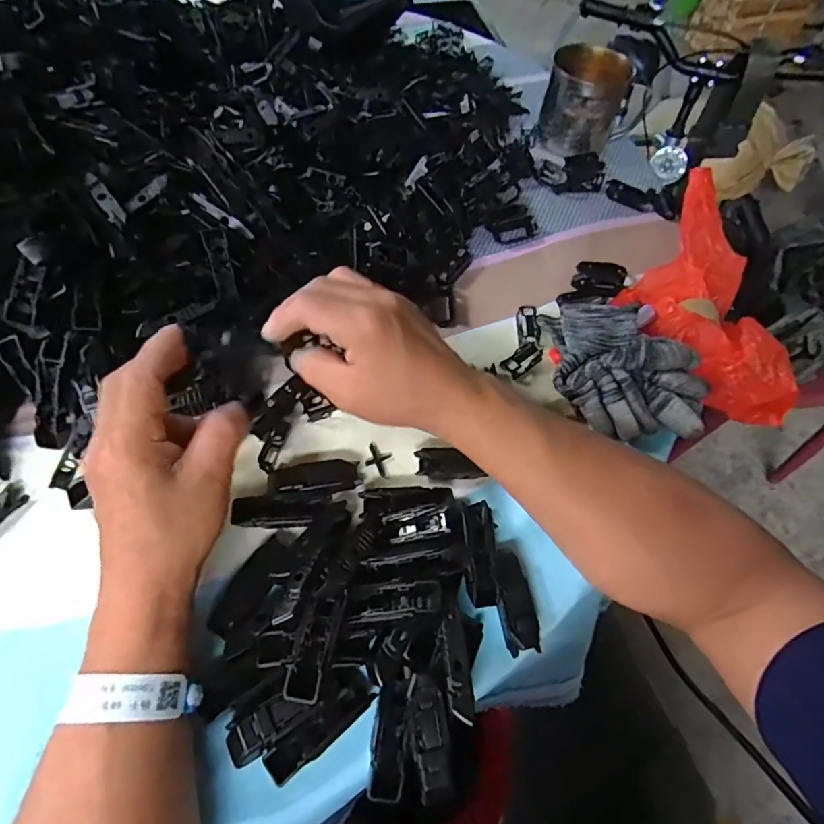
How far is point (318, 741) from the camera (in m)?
0.29
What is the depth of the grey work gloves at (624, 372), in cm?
41.1
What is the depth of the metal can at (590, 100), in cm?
60.2
